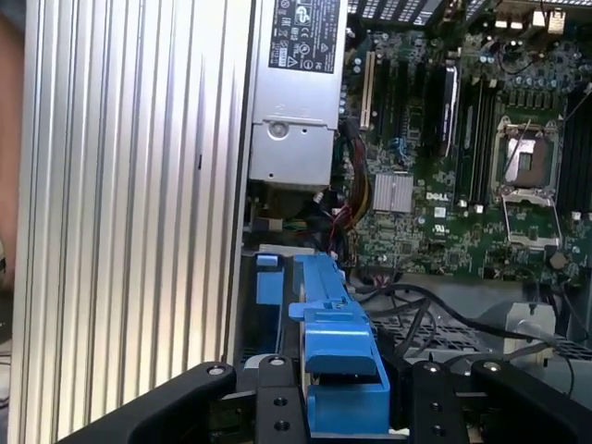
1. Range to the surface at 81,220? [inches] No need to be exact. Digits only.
19
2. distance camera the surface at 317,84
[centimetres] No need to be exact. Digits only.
29
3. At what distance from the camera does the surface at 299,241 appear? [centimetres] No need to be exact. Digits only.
37
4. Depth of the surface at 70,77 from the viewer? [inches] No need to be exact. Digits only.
18
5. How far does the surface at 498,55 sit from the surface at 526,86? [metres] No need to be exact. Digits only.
0.05
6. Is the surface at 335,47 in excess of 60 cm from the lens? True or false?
False
